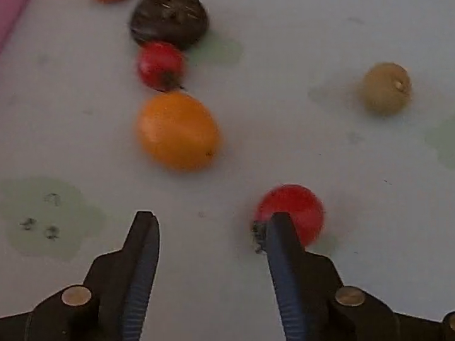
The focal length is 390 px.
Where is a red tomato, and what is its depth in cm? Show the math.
Location: (158, 64)
Endpoints: (137, 66), (184, 66)
Span in pixels = 184 - 137 = 47 px
Actual span ~ 2.5 cm
Distance = focal length * actual span / span in pixels = 390 * 2.5 / 47 = 20.7 cm
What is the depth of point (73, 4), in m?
0.265
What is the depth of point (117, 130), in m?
0.203
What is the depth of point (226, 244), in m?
0.164
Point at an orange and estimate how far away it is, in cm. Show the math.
Location: (176, 129)
Endpoints: (141, 110), (215, 153)
Span in pixels = sqrt((215 - 141)**2 + (153 - 110)**2) = 86 px
Actual span ~ 3.9 cm
Distance = focal length * actual span / span in pixels = 390 * 3.9 / 86 = 17.7 cm
